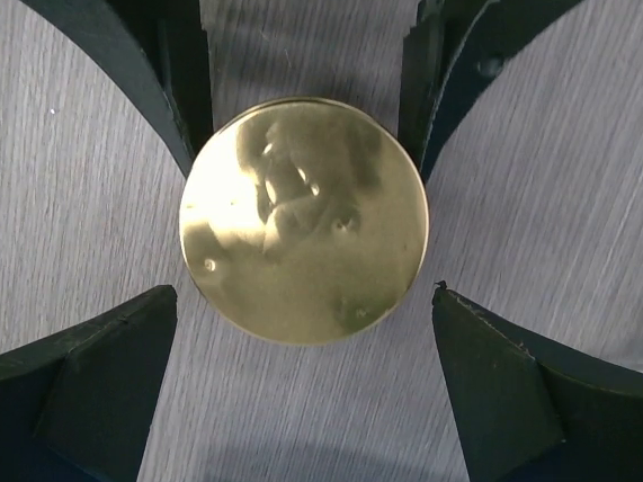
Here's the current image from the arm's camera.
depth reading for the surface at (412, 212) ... 5.6 inches
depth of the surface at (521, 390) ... 3.5 inches
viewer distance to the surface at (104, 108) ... 7.6 inches
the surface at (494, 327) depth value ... 4.2 inches
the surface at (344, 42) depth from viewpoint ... 7.6 inches
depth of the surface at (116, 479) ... 4.1 inches
